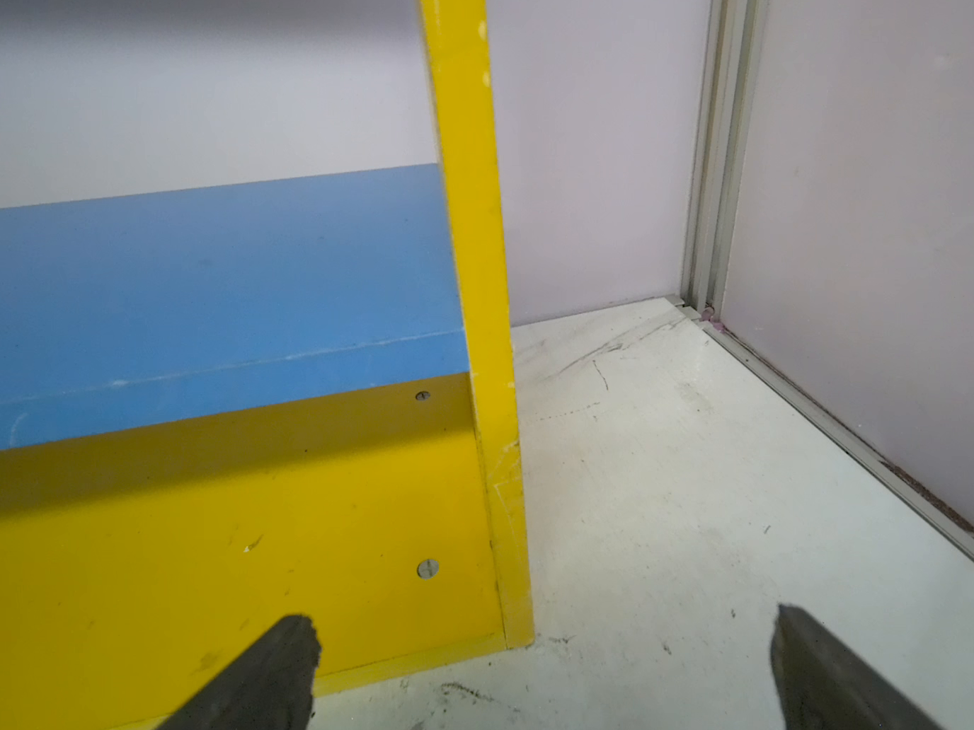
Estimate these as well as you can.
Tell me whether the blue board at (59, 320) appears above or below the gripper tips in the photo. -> Above
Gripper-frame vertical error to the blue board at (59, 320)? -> Up: 35 millimeters
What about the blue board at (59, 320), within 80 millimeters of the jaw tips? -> Nope
